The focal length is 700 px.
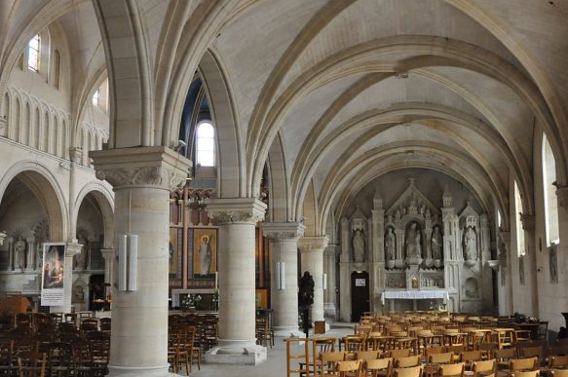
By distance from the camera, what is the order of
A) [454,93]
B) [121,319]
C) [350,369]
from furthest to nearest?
[454,93] → [121,319] → [350,369]

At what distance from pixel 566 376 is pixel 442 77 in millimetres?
15023

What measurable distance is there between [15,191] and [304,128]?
636 inches

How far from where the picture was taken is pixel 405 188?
131 ft

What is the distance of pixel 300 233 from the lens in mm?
23457

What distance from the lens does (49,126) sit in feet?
84.4

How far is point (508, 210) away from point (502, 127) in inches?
283

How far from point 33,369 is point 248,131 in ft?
32.0

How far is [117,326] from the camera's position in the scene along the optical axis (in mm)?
10755

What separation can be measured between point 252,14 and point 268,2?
444 millimetres

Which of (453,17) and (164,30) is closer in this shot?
(164,30)

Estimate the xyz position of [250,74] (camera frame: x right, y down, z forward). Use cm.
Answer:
(-81, -277, 1701)

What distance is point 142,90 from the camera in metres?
11.1

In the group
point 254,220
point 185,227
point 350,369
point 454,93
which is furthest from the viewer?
point 185,227

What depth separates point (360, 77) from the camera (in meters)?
22.1

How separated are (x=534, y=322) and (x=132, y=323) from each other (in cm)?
1254

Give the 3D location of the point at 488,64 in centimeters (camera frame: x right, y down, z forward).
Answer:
(531, -321, 1812)

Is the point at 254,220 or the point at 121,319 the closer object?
the point at 121,319

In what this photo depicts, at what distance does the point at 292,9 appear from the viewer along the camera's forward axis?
624 inches

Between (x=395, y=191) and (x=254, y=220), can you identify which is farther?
(x=395, y=191)

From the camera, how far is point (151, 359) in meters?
10.7

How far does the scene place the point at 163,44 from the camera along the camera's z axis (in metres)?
11.5

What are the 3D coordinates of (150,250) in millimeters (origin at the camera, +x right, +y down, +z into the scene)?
(-2089, 976, 10927)
